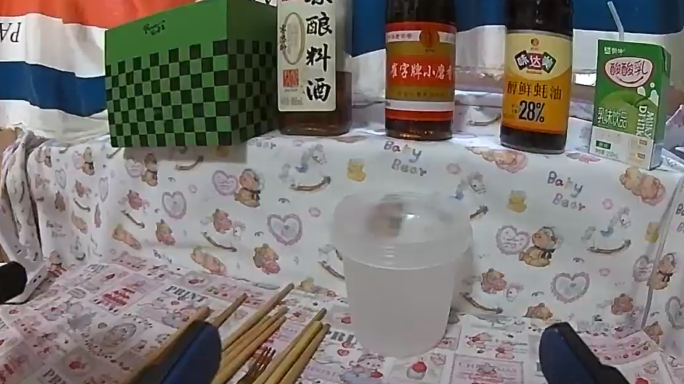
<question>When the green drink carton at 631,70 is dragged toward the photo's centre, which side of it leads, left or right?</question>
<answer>Left.</answer>
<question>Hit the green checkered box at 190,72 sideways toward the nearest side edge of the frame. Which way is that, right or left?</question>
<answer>Left.</answer>
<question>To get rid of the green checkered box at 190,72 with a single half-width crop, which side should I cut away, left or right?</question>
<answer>Left.</answer>
